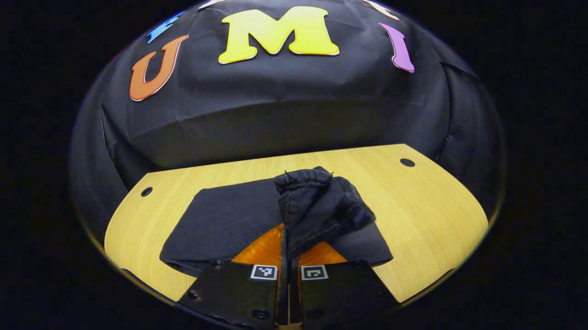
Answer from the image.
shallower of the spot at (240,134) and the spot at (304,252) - the spot at (304,252)
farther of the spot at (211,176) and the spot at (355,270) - the spot at (211,176)
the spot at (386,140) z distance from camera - 0.494 m
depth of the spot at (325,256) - 0.091 m
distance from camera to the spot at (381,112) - 0.420 m
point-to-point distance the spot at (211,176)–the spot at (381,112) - 0.623 m
